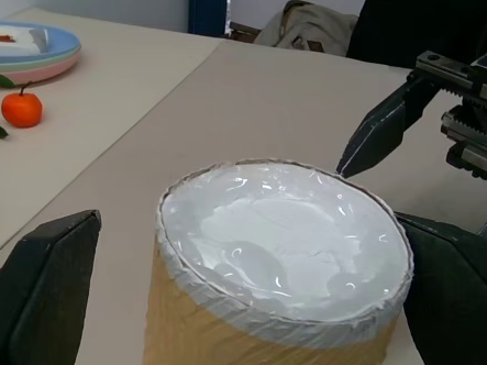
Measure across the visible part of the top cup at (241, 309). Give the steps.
True size ≈ 5.0 cm
Edges: (149, 299), (394, 326)
Size in pixels = √((394 − 149)² + (326 − 299)²) = 246 px
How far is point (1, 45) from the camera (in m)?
0.519
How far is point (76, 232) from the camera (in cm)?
8.9
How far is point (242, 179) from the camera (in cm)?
10.6
